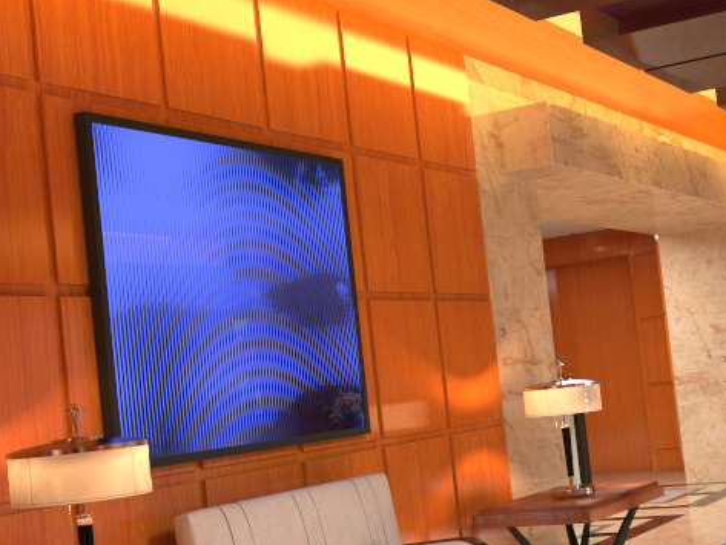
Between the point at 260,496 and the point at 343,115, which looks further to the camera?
the point at 343,115

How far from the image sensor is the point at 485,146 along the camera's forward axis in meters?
9.07

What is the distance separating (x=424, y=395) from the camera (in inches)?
306

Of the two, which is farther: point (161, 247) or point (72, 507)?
point (161, 247)

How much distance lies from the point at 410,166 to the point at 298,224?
1426 millimetres

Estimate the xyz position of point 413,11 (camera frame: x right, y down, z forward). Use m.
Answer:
(0.31, -1.59, 8.37)

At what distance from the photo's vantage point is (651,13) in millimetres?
7957

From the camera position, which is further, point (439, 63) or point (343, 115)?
point (439, 63)

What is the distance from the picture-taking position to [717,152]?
14107 mm

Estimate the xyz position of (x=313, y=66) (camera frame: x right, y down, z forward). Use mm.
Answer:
(-257, -1080, 7196)

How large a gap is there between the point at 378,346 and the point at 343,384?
1.74ft

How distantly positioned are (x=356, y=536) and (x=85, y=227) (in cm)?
198

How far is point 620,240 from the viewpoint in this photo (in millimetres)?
16650

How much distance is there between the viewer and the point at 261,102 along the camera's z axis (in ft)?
22.0

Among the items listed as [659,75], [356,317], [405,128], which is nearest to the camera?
[356,317]

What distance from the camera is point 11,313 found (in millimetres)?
5067

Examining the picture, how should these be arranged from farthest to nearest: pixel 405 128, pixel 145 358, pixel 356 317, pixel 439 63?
pixel 439 63 → pixel 405 128 → pixel 356 317 → pixel 145 358

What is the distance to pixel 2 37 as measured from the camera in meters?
5.23

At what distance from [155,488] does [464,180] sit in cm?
364

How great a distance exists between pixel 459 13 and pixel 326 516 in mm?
4018

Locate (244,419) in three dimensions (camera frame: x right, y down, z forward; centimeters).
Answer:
(-53, 67, 615)

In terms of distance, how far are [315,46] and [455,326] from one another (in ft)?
6.49

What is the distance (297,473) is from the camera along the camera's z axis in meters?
6.54
